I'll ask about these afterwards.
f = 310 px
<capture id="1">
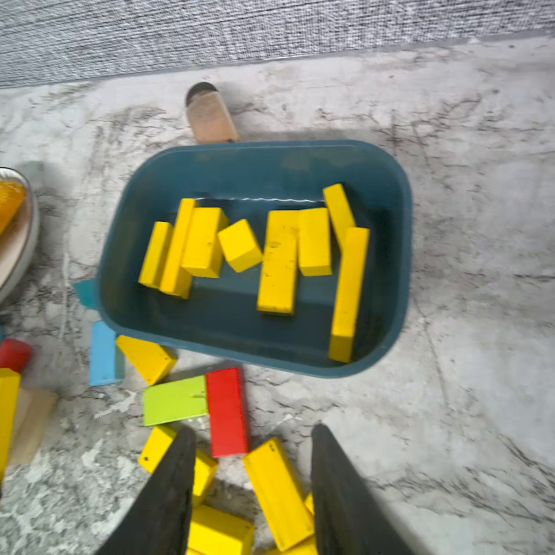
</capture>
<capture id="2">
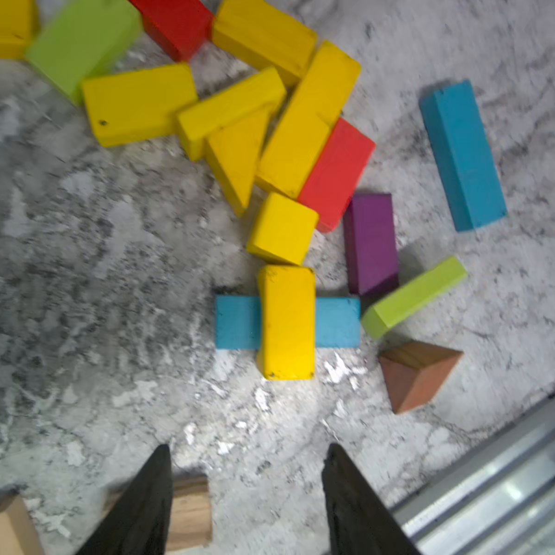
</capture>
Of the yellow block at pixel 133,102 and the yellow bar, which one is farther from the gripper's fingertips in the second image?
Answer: The yellow block.
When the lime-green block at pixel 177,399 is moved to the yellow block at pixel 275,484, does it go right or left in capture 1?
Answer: Right.
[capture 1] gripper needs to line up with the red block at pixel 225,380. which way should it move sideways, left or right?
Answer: Left.
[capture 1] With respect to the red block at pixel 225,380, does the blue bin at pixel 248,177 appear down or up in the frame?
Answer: Up.
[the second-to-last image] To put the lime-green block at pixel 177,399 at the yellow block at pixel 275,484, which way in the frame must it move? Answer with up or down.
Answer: Down.
